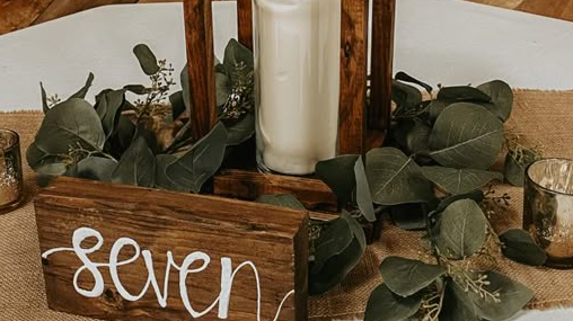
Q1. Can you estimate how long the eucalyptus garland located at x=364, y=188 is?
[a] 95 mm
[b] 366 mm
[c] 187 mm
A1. b

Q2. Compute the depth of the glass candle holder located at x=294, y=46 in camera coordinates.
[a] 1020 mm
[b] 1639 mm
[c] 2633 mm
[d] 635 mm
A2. a

